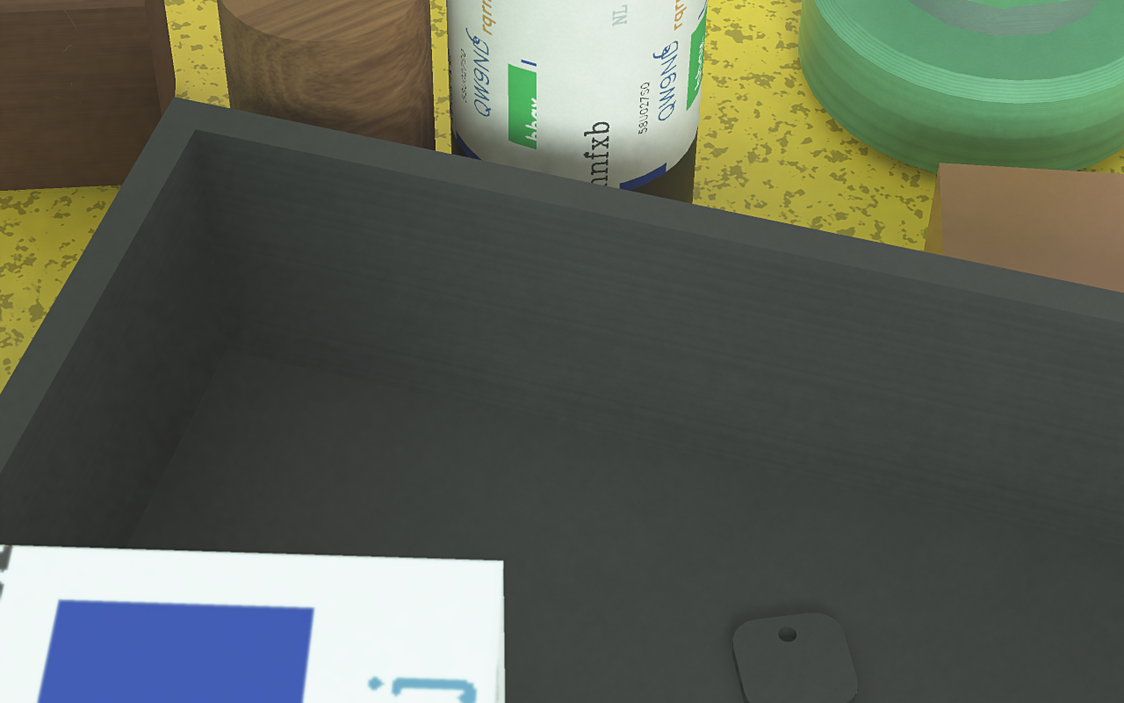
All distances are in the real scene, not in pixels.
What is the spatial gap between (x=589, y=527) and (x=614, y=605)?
0.87 inches

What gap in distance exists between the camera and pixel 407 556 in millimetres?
534

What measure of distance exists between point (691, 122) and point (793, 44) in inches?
4.01

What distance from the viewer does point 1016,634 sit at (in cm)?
52.1

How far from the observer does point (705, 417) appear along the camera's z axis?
54.3 centimetres

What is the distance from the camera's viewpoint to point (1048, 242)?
0.545 meters

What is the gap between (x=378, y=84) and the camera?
0.539m

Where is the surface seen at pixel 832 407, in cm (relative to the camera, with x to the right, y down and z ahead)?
(6.0, 1.2, 52.9)

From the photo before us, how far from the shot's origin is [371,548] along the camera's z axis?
0.535 metres

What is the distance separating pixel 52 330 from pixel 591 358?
4.88 inches

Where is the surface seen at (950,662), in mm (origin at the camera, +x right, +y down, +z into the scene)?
(84, 67, 516)

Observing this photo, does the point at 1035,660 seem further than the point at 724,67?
No

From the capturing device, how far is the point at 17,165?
60.6 centimetres

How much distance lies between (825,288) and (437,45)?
189 mm

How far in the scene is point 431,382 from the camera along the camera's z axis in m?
0.561

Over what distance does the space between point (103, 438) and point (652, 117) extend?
0.143 metres

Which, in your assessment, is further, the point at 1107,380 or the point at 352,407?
the point at 352,407

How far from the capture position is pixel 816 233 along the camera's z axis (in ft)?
1.645

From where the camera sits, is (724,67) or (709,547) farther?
(724,67)

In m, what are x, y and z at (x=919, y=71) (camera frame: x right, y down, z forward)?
(0.089, -0.070, 0.598)

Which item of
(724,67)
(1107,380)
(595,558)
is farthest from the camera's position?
(724,67)

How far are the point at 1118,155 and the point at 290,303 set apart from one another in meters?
0.225

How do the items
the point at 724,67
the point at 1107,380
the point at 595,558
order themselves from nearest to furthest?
the point at 1107,380
the point at 595,558
the point at 724,67
